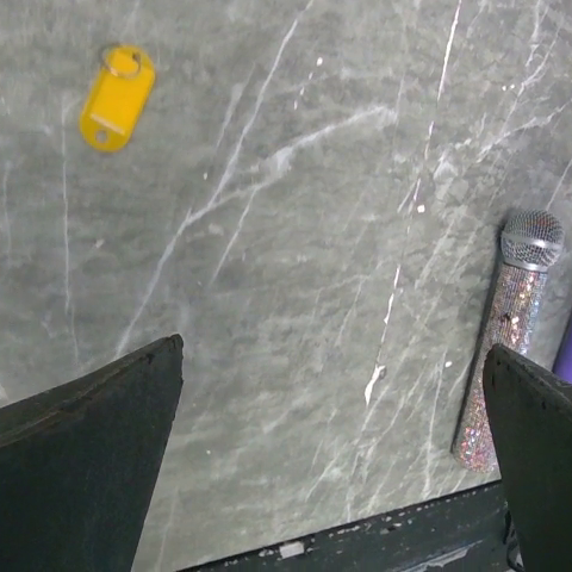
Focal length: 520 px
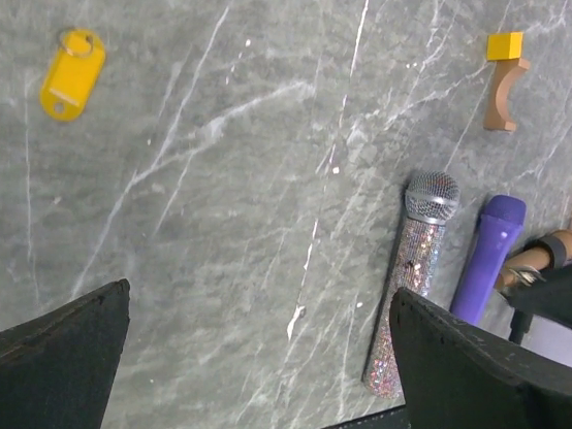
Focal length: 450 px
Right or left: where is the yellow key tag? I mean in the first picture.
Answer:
Left.
